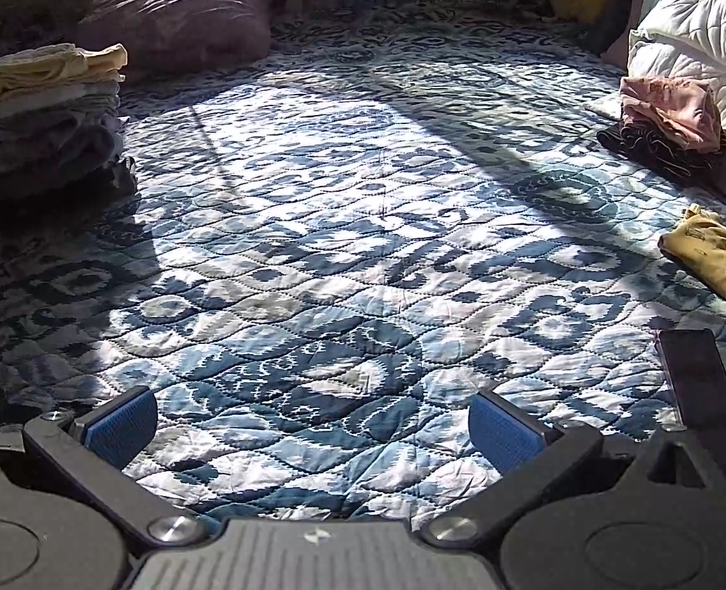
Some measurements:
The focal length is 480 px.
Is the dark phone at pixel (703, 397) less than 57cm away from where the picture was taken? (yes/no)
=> yes
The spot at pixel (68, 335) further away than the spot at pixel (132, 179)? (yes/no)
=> no
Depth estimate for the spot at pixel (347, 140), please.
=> 76.4cm
